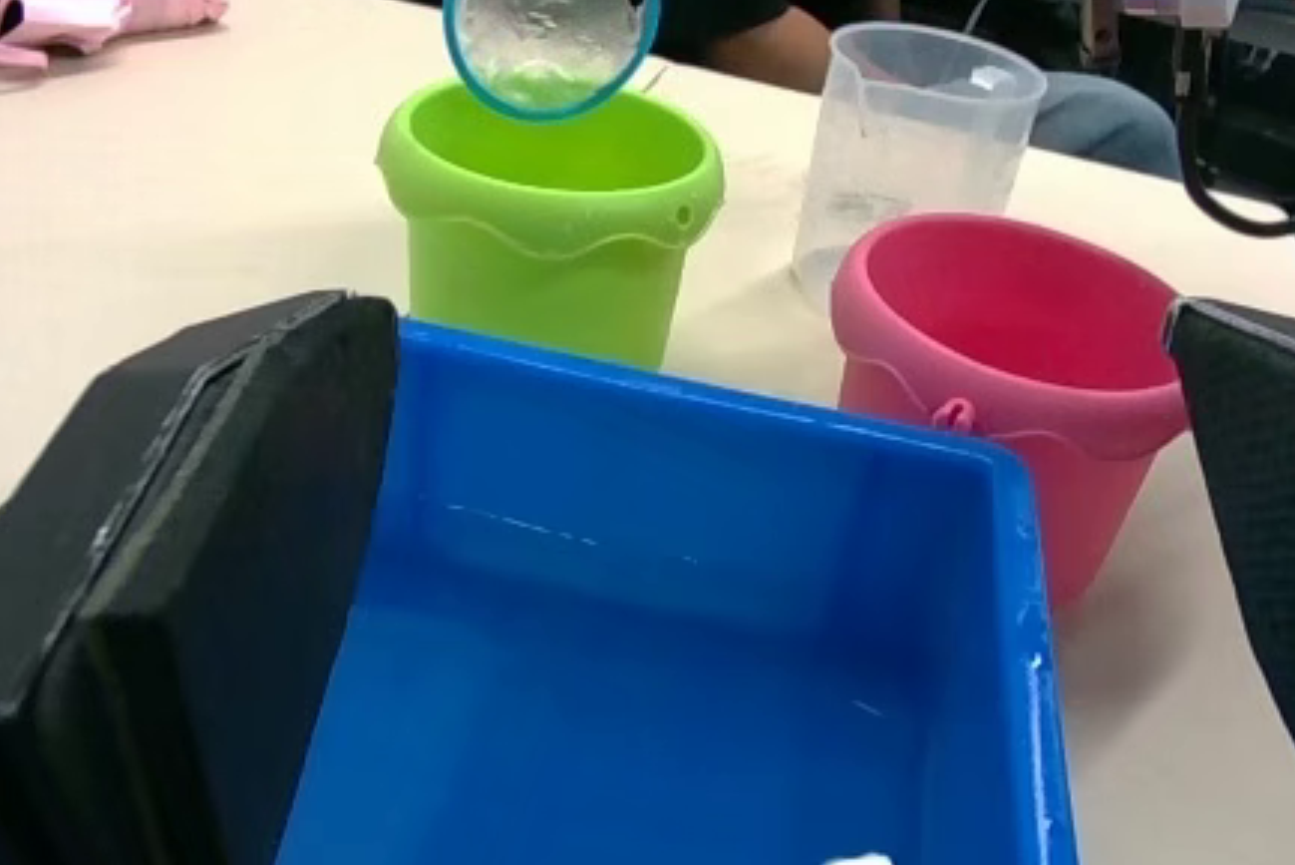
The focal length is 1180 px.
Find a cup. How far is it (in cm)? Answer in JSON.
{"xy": [928, 112], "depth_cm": 42.5}
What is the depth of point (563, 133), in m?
0.416
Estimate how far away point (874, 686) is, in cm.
30.4
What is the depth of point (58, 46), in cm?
64.6
